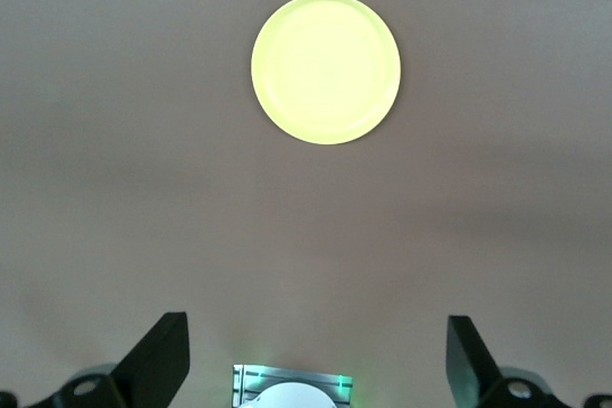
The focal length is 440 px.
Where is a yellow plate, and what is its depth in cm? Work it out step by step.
Location: (327, 68)
Edges: (252, 68), (400, 68)
Size in pixels = 400 − 252 = 148 px
Physical size ≈ 18.7 cm
Distance = focal length × physical size ÷ size in pixels = 440 × 18.7 ÷ 148 = 55.6 cm
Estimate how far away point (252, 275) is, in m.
0.662
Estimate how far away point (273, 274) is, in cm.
66.1
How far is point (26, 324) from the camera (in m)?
0.697
